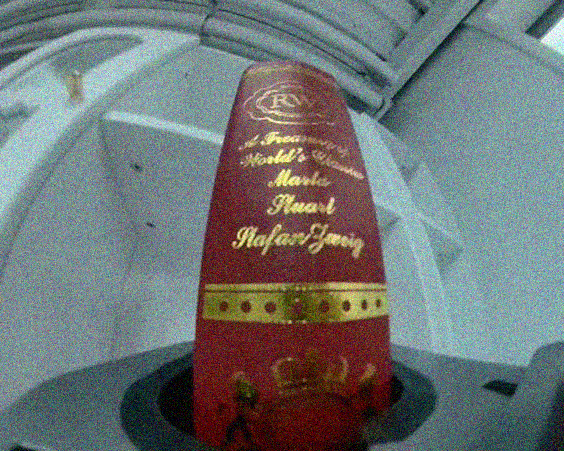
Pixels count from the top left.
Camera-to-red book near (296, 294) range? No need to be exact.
6 cm

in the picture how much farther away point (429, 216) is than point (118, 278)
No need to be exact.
24 cm

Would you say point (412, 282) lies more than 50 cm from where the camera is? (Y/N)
N

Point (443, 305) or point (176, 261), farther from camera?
point (176, 261)

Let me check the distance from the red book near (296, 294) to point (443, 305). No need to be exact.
26 cm

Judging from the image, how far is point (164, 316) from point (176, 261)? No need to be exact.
10 cm

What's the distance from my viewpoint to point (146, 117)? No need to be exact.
14 cm

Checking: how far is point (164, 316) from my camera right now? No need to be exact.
26 cm

